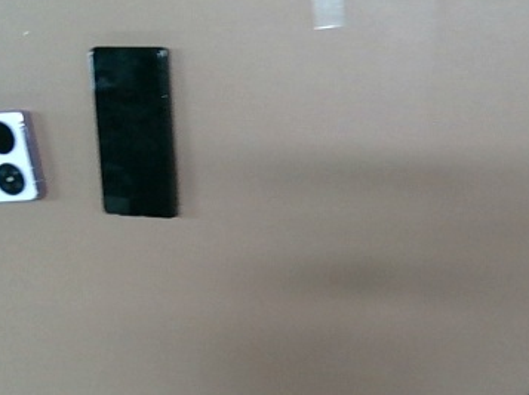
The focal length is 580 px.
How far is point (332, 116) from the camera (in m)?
0.51
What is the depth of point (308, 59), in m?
0.50
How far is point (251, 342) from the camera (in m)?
0.59
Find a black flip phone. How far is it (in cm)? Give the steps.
Pixel: (132, 76)
Opposite edges: (128, 48), (140, 215)
Span in pixels = √((140 − 128)² + (215 − 48)²) = 167 px
Actual span ≈ 15.4 cm
Distance = focal length × actual span ÷ span in pixels = 580 × 15.4 ÷ 167 = 53.5 cm
